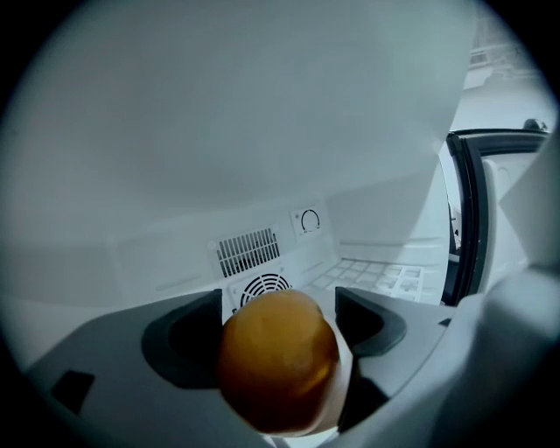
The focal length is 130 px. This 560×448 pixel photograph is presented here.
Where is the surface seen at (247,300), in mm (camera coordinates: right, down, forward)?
(-45, 104, 163)

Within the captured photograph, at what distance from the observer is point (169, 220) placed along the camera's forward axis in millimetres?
131

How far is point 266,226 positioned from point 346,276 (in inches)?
6.10

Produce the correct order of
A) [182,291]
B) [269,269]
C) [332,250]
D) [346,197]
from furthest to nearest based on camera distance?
[332,250] > [346,197] > [269,269] > [182,291]

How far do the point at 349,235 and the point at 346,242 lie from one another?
0.70 inches

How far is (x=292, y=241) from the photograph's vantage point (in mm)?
221

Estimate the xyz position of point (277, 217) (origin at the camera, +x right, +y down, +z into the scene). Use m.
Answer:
(-0.004, -0.011, 0.210)

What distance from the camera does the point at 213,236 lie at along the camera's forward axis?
0.517 feet

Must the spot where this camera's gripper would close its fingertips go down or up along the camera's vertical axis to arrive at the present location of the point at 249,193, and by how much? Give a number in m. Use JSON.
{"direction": "up", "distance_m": 0.098}

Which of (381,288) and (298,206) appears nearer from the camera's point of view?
(381,288)

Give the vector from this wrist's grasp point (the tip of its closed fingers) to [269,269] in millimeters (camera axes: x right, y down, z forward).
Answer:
(-23, 14, 82)

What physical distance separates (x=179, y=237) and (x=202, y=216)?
0.04 meters

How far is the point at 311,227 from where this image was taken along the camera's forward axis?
0.802 ft

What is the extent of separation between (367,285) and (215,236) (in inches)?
8.53

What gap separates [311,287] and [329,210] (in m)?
0.15

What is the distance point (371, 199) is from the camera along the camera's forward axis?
0.19m

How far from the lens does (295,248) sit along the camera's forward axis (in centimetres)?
22.3

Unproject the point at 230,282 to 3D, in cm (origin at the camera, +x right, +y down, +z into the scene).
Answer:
(-6.6, 7.7, 16.2)

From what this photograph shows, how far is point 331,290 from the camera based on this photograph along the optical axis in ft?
0.57

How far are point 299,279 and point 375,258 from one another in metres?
0.14

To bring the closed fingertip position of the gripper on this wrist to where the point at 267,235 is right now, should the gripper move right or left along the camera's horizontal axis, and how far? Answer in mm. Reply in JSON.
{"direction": "left", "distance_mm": 27}

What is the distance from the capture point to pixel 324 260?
0.843ft

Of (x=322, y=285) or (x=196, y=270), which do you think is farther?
(x=322, y=285)

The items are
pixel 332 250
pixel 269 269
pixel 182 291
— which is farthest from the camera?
pixel 332 250

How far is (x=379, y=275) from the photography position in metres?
0.17

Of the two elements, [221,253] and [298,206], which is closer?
[221,253]

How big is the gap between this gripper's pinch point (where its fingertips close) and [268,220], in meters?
0.11
